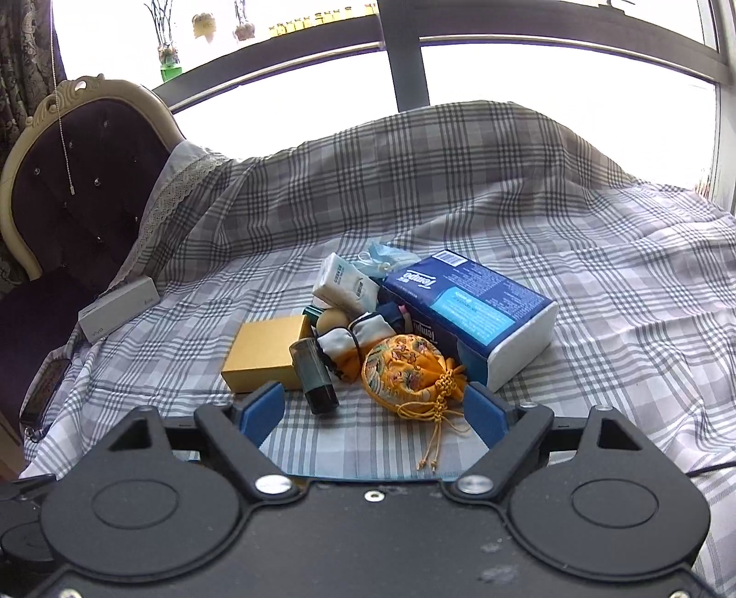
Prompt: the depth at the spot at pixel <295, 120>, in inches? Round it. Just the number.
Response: 29

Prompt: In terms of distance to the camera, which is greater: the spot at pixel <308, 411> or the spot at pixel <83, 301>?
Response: spot at pixel <83, 301>

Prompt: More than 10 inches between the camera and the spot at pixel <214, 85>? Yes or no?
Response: Yes.

